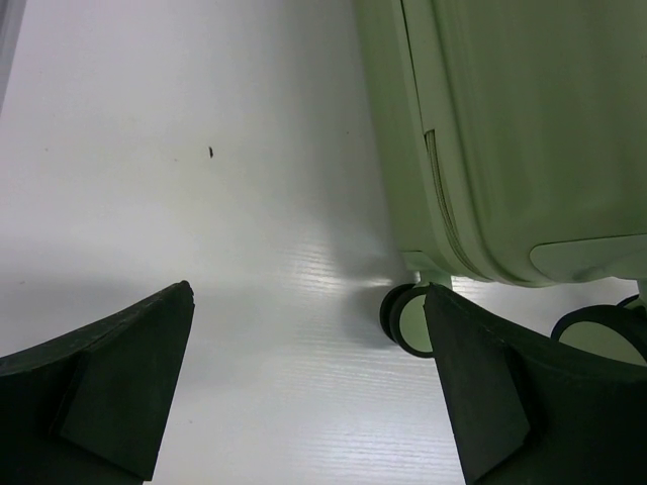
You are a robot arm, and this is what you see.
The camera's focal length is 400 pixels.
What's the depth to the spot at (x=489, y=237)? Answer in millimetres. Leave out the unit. 204
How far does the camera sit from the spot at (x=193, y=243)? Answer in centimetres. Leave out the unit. 31.7
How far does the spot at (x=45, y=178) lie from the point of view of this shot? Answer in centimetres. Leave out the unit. 29.6
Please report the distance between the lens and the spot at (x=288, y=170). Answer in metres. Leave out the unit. 0.339
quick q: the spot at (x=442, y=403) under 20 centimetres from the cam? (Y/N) N.
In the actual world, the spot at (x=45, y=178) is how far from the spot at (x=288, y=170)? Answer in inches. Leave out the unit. 7.3
